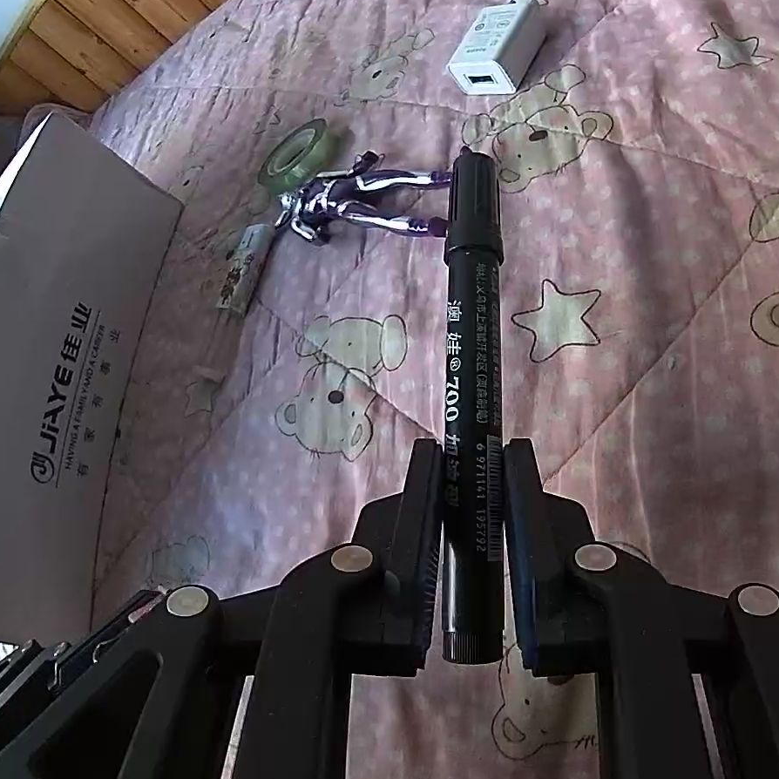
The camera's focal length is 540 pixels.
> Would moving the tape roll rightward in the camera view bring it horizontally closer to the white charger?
yes
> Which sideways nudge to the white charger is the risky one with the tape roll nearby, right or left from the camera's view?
left
